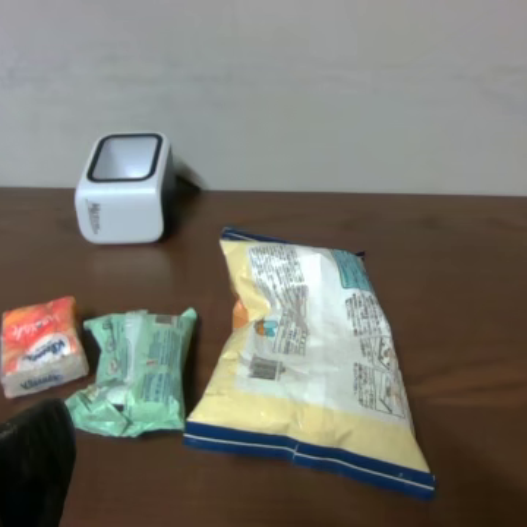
- Which image half, left or right, should the arm drop a lid in so it is on the other side from the green pack seen at [129, 404]?
1. right
2. left
- 1
- With the camera's rightward direction counted as positive, is the sideways correction the gripper needs to line up with the green pack seen at [129, 404] positive or negative?
1. positive
2. negative
- 2
